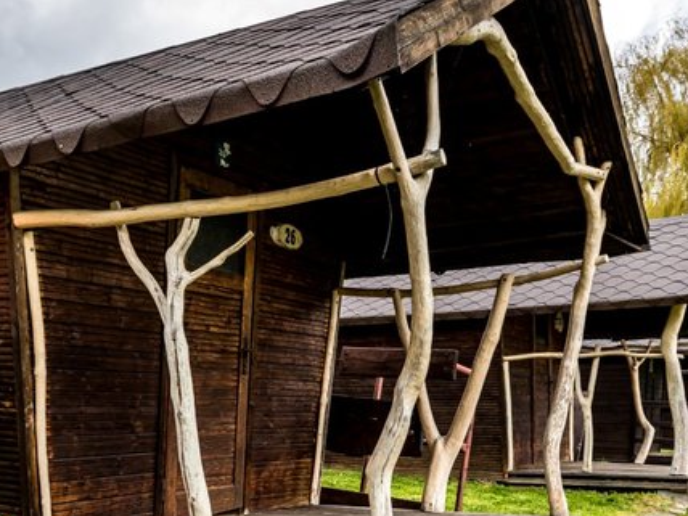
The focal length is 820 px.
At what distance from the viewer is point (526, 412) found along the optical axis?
12443 millimetres

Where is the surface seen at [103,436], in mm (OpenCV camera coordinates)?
(-1389, 1032, 4591)

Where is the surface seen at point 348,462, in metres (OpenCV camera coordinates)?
(0.04, 2.78, 10.97)

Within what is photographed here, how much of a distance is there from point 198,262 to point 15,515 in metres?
1.96

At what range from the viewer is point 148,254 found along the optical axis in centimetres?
492

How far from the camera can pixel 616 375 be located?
49.2 feet

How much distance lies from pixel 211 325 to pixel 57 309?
50.9 inches

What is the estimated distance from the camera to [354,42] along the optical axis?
301 cm

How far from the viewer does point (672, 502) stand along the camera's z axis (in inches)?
386

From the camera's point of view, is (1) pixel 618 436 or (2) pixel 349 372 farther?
(1) pixel 618 436

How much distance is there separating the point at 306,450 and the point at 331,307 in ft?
3.92

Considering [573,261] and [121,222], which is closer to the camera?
[121,222]

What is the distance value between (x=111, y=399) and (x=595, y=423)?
1218 centimetres

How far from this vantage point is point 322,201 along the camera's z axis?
660 centimetres

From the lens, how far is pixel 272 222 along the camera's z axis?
20.0 ft

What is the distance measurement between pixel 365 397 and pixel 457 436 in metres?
2.41

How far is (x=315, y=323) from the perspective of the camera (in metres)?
6.65

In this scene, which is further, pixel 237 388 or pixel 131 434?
pixel 237 388

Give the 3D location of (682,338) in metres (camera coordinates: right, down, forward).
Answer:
(5.77, 1.41, 14.36)

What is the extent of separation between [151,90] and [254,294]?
242cm

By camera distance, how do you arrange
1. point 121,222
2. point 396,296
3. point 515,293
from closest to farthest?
point 121,222 → point 396,296 → point 515,293

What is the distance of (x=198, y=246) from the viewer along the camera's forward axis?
542 centimetres

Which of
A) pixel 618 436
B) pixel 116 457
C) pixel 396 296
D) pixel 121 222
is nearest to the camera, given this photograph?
pixel 121 222
